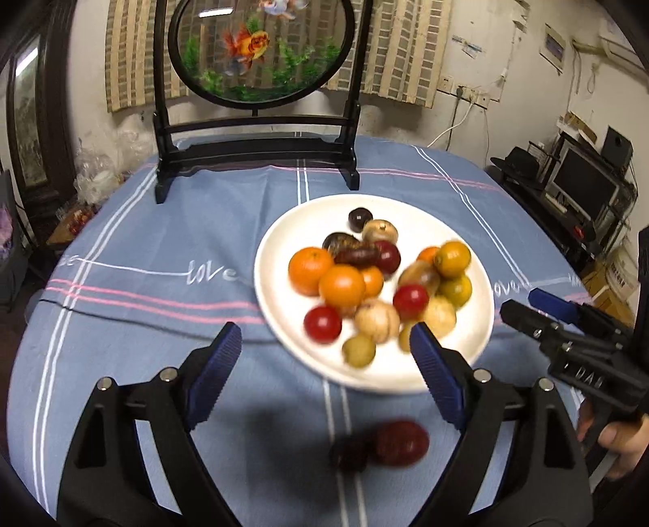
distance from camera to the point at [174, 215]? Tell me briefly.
Looking through the camera, the point at [174, 215] is about 31.3 centimetres away.
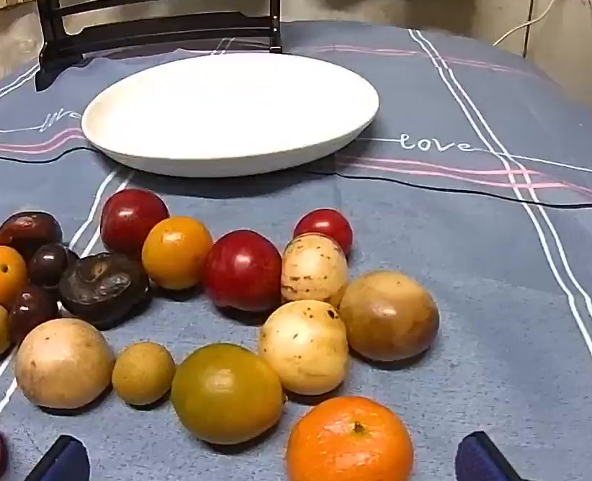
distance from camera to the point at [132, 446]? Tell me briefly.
Looking through the camera, the point at [132, 446] is about 15.4 centimetres away.
